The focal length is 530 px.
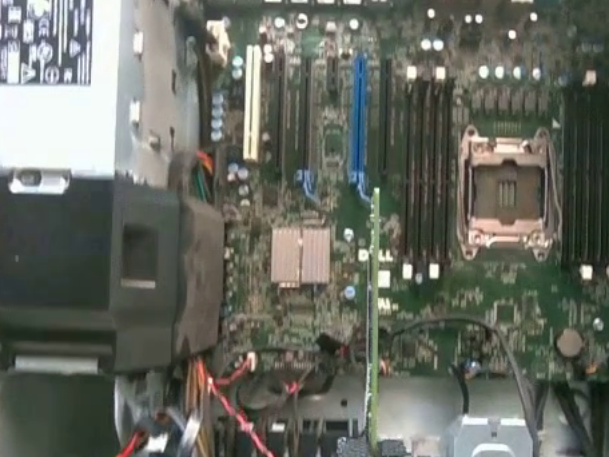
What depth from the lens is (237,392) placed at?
39.8 cm

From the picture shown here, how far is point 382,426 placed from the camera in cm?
40.5

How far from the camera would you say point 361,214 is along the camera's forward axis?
1.339 ft

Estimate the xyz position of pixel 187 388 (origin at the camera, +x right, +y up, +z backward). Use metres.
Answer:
(-0.073, -0.101, -0.332)

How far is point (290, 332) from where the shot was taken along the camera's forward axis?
1.331ft

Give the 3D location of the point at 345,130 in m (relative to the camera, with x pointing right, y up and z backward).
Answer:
(0.032, 0.076, -0.414)

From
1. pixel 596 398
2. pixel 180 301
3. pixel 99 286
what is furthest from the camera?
pixel 596 398

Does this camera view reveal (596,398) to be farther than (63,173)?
Yes

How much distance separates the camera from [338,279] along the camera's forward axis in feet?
1.330

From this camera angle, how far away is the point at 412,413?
1.326ft

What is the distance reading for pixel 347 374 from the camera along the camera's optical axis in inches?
15.87

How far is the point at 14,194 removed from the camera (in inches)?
10.90

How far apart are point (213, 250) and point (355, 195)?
11.9 centimetres

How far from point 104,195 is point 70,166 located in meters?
0.024

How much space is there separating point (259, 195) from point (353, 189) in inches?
2.87

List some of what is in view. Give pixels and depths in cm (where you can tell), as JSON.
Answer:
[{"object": "ram", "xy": [373, 309]}, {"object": "motherboard", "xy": [454, 202], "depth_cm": 40.0}, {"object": "processor socket", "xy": [504, 195], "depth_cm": 39.7}]

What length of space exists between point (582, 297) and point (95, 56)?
367 millimetres

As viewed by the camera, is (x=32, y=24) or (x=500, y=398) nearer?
(x=32, y=24)
